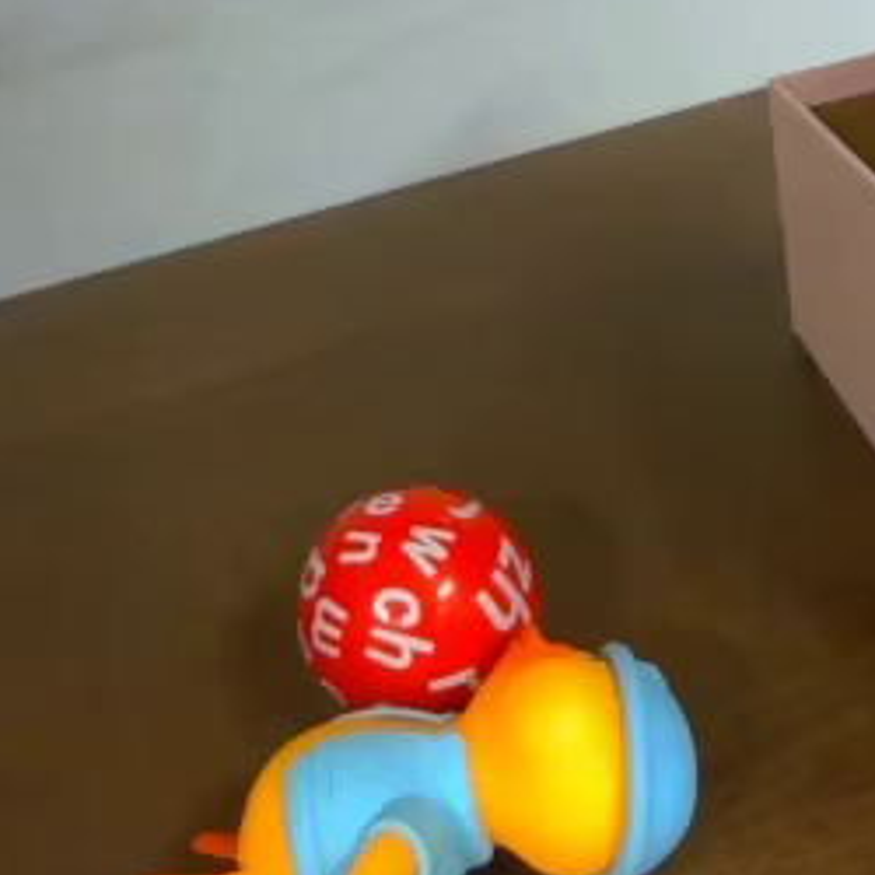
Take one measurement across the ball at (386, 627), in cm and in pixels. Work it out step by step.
Real size ~ 6.0 cm
Edges: (334, 691), (484, 511)
Apparent size = sqrt((484 - 334)**2 + (691 - 511)**2) = 234 px
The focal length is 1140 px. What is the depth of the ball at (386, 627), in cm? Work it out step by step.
Distance from the camera = focal length * real size / apparent size = 1140 * 6.0 / 234 = 29.2 cm
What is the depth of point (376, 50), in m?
0.608
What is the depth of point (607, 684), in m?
0.257
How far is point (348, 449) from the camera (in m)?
0.436
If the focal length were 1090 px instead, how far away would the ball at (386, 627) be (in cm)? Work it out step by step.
Distance from the camera = focal length * real size / apparent size = 1090 * 6.0 / 234 = 27.9 cm
